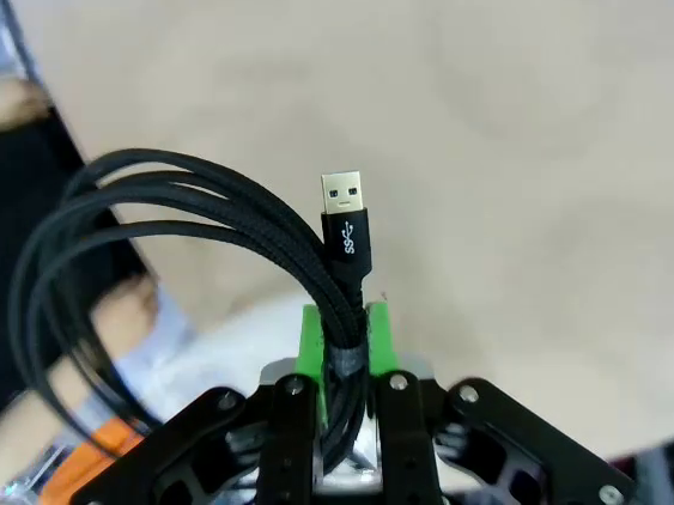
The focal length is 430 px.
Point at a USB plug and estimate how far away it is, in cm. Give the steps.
Position in the image: (344, 219)
Endpoints: (340, 172), (353, 306)
Size in the image = √((353 − 340)² + (306 − 172)²) = 135 px
Actual size ≈ 4.4 cm
Distance = focal length × actual size ÷ size in the image = 430 × 4.4 ÷ 135 = 14.0 cm
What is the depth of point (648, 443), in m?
0.399
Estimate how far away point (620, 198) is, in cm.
30.3
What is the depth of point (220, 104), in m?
0.360
